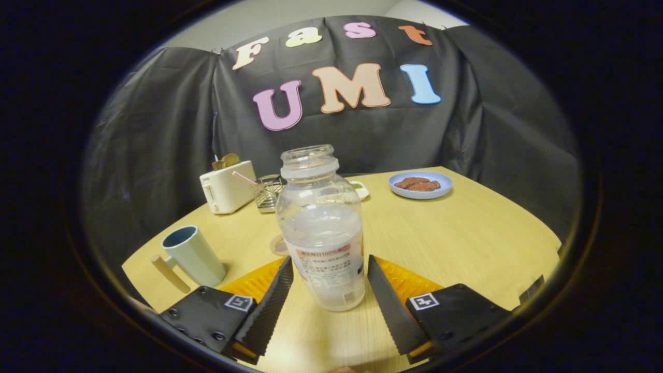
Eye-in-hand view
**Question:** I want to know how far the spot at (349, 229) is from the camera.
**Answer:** Approximately 4 in

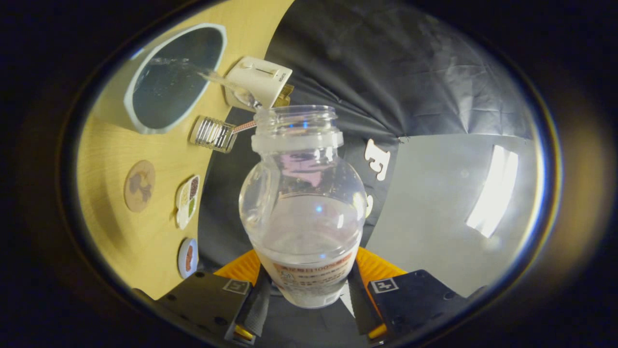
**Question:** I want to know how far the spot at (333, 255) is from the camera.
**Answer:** Approximately 3 in

